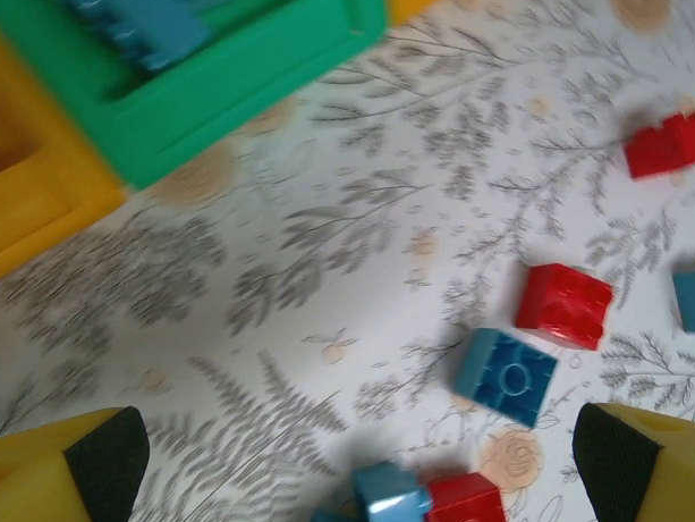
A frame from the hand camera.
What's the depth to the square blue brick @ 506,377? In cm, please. 18.4 cm.
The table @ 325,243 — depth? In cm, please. 19.7 cm.
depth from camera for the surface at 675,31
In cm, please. 24.8 cm.
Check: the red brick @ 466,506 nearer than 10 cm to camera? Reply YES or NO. NO.
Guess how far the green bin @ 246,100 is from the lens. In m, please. 0.161 m.
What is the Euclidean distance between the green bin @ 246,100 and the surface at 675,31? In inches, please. 9.8 in.
